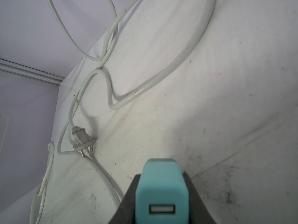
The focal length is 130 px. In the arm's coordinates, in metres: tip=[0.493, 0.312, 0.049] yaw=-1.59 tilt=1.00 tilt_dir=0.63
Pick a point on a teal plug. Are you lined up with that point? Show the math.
Teal plug: at (161, 195)
Spot straight below the gripper: (178, 174)
Error right in the image ~ 0.026 m (measured in the arm's xy plane; from this camera angle, the point appears left of the landing spot)
Error up in the image ~ 0.002 m
Image right, in the arm's axes = (cos(yaw), sin(yaw)) = (cos(-1.59), sin(-1.59)) = (-0.019, -1.000)
Image up, in the arm's axes = (-sin(yaw), cos(yaw)) = (1.000, -0.019)
Move = error right * image right + error up * image up = 0.026 * (-0.019, -1.000) + 0.002 * (1.000, -0.019) = (0.002, -0.026) m
Target = tip + move = (0.493, 0.312) + (0.002, -0.026) = (0.495, 0.286) m
Length of the move = sqrt(0.002**2 + (-0.026)**2) = 0.026 m
Lined up (within 0.02 m)? 0.026 >= 0.02, so no
